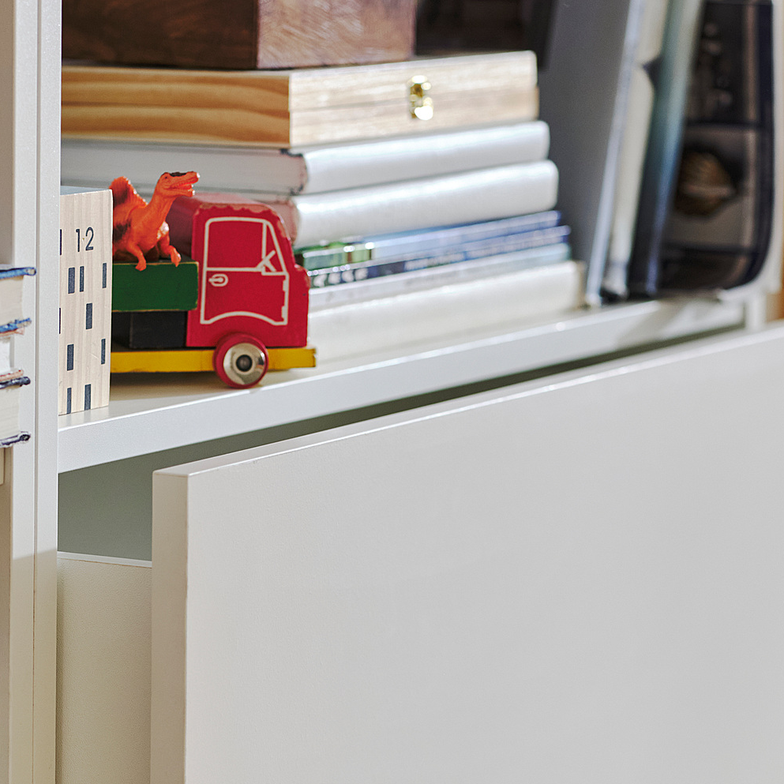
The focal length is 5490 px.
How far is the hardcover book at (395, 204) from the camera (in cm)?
244.0
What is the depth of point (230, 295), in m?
2.309
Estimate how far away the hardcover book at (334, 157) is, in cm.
239.0
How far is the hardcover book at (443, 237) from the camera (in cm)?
245.5
